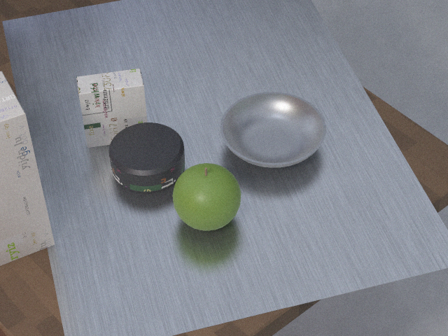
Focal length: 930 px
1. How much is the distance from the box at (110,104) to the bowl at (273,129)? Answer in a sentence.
My estimate is 7.7 inches.
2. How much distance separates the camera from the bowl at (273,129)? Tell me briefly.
Maybe 43.8 inches.
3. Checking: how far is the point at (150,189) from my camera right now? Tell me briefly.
Maybe 41.0 inches.
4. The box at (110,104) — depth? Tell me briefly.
Roughly 41.6 inches from the viewpoint.
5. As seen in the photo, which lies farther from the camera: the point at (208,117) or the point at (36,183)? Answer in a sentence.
The more distant is the point at (208,117).
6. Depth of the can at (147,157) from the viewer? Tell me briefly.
Roughly 40.9 inches.
